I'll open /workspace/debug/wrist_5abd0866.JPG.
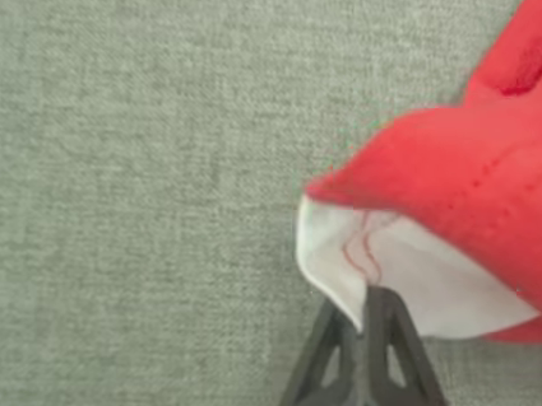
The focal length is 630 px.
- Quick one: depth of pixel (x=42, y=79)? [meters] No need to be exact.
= 0.12
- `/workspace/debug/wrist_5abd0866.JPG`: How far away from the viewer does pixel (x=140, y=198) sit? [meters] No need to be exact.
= 0.12
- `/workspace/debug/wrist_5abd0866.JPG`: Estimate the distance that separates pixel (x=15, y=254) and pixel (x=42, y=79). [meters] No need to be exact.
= 0.03
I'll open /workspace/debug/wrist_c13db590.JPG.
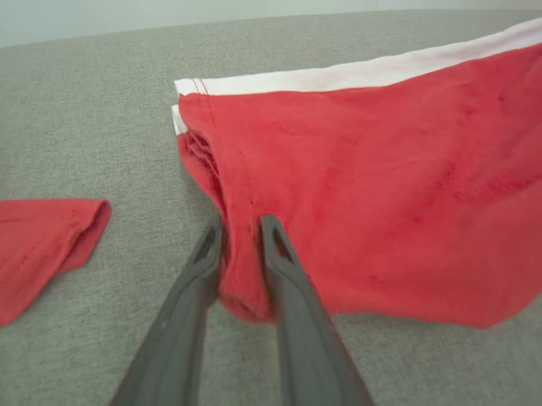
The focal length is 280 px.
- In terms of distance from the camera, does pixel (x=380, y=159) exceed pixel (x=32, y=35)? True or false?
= False.
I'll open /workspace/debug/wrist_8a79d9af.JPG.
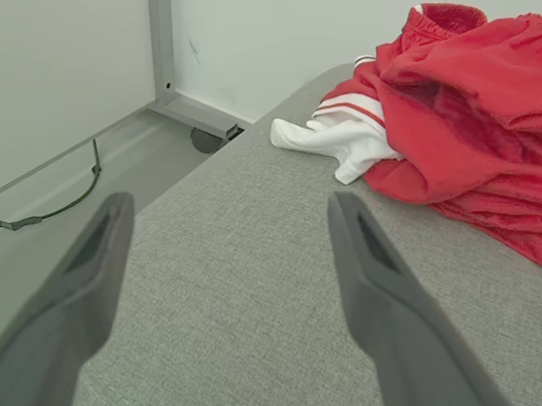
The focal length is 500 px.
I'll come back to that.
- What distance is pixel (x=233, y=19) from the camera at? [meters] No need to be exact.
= 0.83
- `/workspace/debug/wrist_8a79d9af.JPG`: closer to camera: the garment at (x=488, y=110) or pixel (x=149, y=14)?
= garment at (x=488, y=110)
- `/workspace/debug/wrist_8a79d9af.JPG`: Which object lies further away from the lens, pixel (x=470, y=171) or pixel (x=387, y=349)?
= pixel (x=470, y=171)
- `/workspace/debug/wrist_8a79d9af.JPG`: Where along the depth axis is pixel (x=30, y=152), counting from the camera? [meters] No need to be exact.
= 0.71
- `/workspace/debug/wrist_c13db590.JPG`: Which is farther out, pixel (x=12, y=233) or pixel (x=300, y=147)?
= pixel (x=300, y=147)
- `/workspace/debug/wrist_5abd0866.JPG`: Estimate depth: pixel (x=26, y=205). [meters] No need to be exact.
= 0.11
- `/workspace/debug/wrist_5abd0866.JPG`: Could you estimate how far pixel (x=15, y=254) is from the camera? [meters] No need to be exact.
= 0.11
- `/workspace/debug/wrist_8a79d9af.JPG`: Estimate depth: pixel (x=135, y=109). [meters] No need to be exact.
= 0.89
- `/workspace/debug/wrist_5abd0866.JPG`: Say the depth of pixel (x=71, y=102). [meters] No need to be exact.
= 0.12
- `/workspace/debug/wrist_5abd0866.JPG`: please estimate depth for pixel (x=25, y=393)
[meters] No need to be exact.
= 0.10
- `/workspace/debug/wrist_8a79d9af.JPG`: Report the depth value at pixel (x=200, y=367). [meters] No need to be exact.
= 0.27
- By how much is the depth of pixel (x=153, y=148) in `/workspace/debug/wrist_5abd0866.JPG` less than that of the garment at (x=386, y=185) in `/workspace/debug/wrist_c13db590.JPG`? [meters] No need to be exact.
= 0.02
